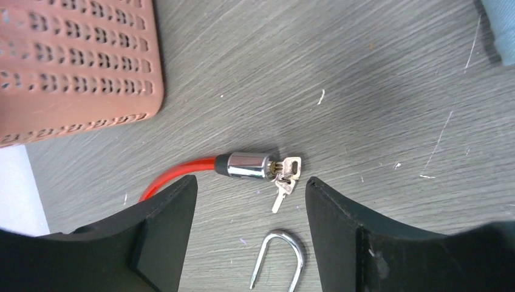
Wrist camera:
Q1. How far must the fingertips go to be at the silver key near (285, 188) (millimetres)? A rough figure will do.
A1. 85 mm

